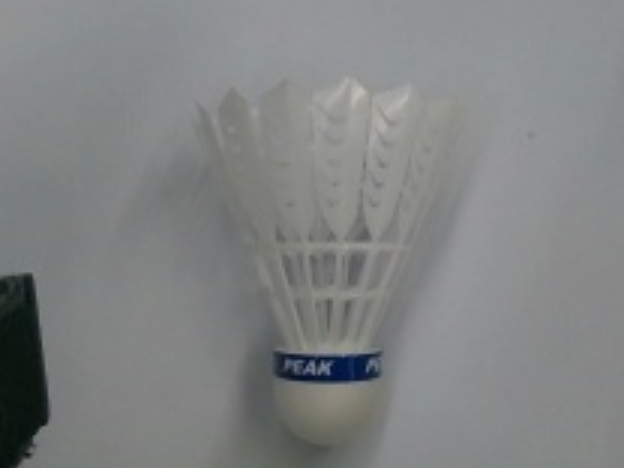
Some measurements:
Q: Find a white feather shuttlecock. Give the pixel, then the depth in cm. (Use 'none' if it's out of view.)
A: (x=328, y=268), 14.8 centimeters
